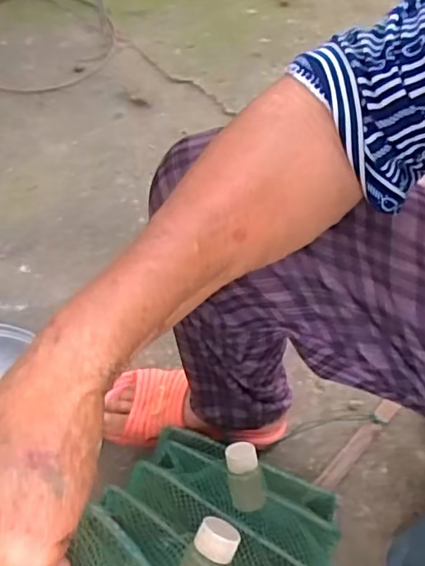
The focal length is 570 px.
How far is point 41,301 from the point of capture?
29.24 inches

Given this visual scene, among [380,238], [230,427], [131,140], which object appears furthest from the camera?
[131,140]

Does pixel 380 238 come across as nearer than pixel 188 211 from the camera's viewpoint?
No

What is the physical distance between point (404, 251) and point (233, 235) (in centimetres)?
13.2

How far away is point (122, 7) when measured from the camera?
1.05 metres

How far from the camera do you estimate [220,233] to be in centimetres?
25.1

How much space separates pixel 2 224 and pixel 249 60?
1.677 ft

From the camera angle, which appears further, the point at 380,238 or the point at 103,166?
the point at 103,166

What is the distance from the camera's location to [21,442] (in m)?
0.19

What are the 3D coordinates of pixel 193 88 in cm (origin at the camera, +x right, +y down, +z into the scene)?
(-3.2, -32.5, 95.8)

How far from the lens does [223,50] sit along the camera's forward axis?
3.324 ft

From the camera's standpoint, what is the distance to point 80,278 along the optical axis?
2.509 feet

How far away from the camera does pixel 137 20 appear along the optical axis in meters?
1.04

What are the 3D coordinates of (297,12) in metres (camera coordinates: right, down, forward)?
(0.156, -0.501, 1.077)

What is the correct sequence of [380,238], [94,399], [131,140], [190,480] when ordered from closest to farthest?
[94,399], [380,238], [190,480], [131,140]

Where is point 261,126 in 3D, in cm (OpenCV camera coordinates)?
(2.2, -7.3, 26.8)

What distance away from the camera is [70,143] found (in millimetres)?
893

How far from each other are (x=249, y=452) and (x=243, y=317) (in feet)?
0.68

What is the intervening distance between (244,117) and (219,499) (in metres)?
0.37

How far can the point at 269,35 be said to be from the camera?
103.4 centimetres

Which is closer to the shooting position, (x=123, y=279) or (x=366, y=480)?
(x=123, y=279)

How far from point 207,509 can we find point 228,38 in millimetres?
833

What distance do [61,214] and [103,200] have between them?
65mm
